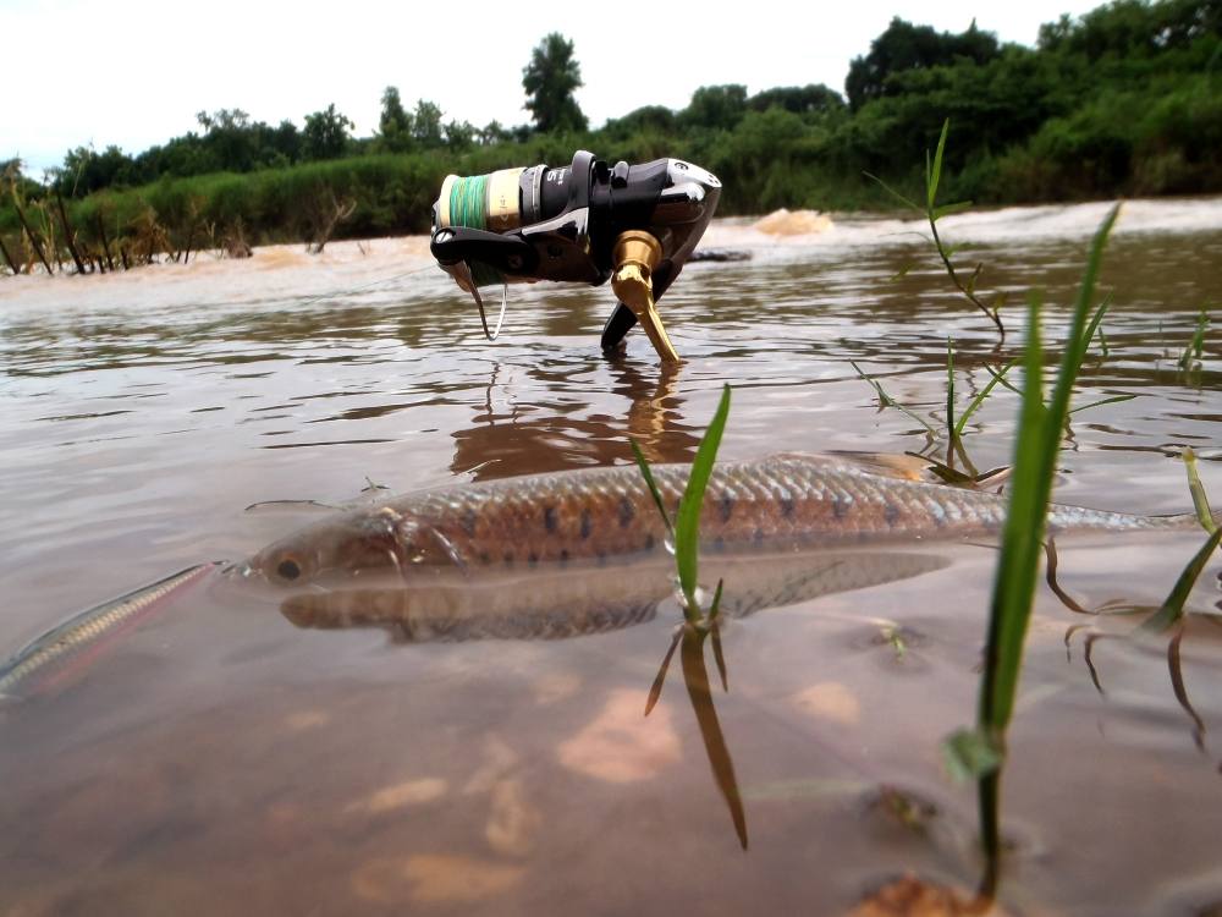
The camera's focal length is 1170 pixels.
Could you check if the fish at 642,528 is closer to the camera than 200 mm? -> Nope
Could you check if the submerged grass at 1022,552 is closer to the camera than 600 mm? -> Yep
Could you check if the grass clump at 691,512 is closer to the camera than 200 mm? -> Nope
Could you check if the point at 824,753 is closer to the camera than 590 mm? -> Yep
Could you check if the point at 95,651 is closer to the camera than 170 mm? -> Nope
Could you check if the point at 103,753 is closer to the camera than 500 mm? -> Yep
